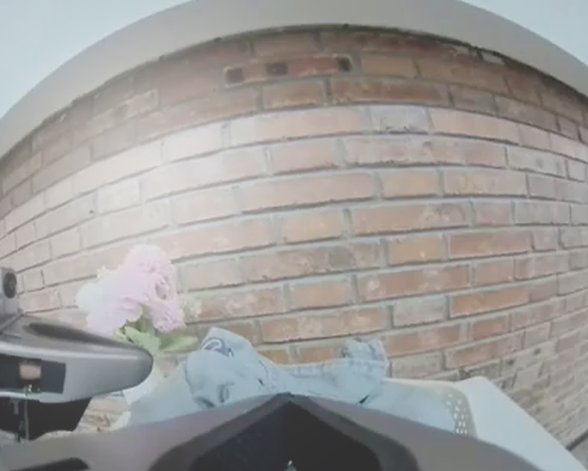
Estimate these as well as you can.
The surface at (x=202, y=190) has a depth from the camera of 387 mm.
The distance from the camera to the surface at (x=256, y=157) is 385 mm.
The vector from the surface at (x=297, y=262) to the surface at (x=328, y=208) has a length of 103 mm.
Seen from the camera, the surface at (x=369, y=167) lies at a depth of 381 mm.
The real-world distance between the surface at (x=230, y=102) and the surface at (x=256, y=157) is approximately 114 mm.
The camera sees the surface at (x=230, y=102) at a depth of 385 mm.
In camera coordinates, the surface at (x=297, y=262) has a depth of 381 mm.
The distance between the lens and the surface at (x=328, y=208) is 382 mm.
